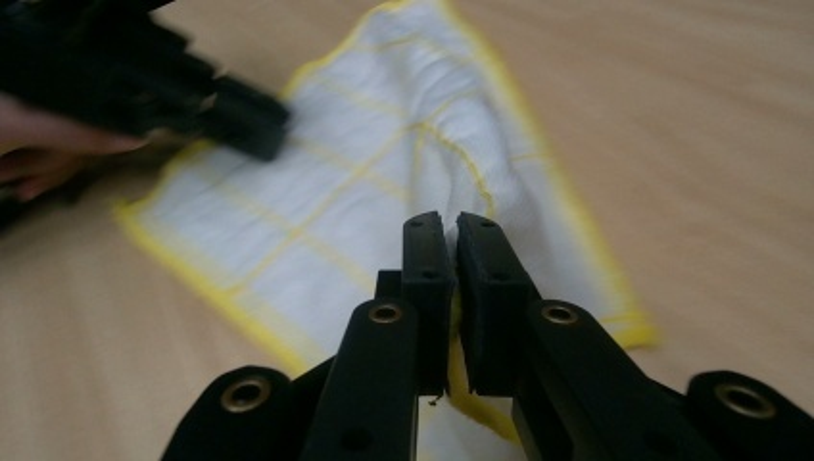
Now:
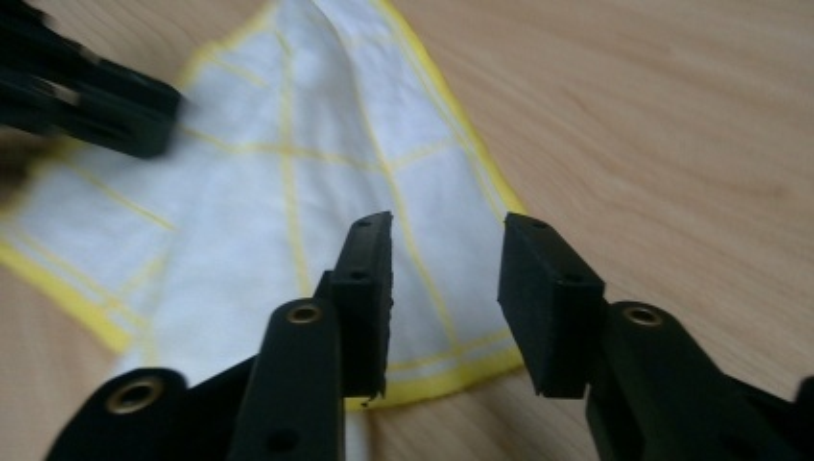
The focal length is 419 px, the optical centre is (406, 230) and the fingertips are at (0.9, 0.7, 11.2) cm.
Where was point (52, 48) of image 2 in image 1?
[196, 65]
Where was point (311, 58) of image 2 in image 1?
[399, 74]
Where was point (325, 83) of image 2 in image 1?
[412, 98]
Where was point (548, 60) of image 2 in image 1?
[625, 87]
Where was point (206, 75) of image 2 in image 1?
[307, 90]
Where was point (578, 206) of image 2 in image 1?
[657, 227]
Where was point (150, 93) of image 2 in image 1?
[267, 106]
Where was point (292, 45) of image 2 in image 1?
[381, 62]
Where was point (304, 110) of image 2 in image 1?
[395, 123]
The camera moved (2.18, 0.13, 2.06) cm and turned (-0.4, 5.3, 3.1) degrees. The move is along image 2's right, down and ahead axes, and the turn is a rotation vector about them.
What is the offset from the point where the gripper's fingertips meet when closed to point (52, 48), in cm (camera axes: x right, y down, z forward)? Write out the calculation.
Same point in image 1: (196, 65)
Lens distortion: small
Corrected for the turn = (196, 65) rotated by (0.4, -5.3, -3.1) degrees = (135, 66)
Disparity in x = 135 − 52 = 83 px
Pixels from centre = 135 − 406 = -271 px
Depth = (focal length × move right − pixels from centre × move ahead) / disparity = (419 × 2.18 − (-271) × 2.06) / 83 = (913.42 − (-558.26)) / 83 = 1471.68 / 83 = 17.7 cm
Right of the camera = (x − centre x) × depth / focal length = (52 − 406) × 17.7 / 419 = -15.0 cm
Down from the camera = (y − centre y) × depth / focal length = (48 − 230) × 17.7 / 419 = -7.7 cm
Offset = (right, down, depth) − fingertips = (-15.0, -7.7, 17.7) − (0.9, 0.7, 11.2) = (-15.9, -8.4, 6.5) cm
Is that point where the fingertips would close? no
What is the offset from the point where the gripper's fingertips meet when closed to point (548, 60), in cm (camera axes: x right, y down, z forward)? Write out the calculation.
Same point in image 1: (625, 87)
Lens distortion: small, but the shift is too small to rely on once the turn is undone
Depth by eye ≈ 21.8 cm
Right of the camera = (x − centre x) × depth / focal length = (548 − 406) × 21.8 / 419 = 7.4 cm
Down from the camera = (y − centre y) × depth / focal length = (60 − 230) × 21.8 / 419 = -8.8 cm
Offset = (right, down, depth) − fingertips = (7.4, -8.8, 21.8) − (0.9, 0.7, 11.2) = (6.5, -9.5, 10.6) cm
Is that point where the fingertips would close? no
